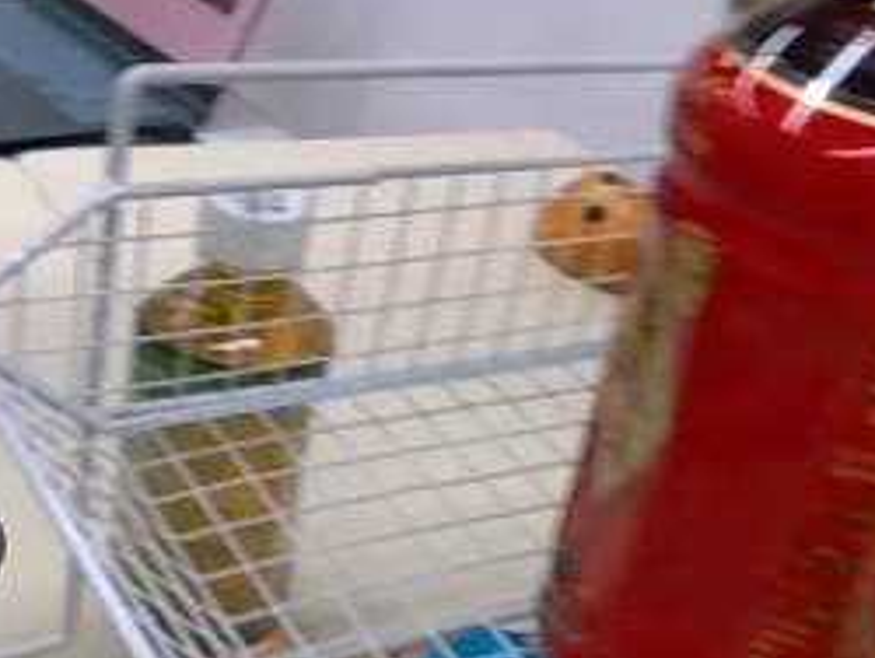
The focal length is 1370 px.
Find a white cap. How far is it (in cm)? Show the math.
Location: (253, 229)
Edges: (201, 232), (306, 232)
Size in the image = 306 − 201 = 105 px
True size ≈ 3.0 cm
Distance from the camera = focal length × true size / size in the image = 1370 × 3.0 / 105 = 39.1 cm
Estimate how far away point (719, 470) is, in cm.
21.0
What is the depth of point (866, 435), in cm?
19.7
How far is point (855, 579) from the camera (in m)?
0.212
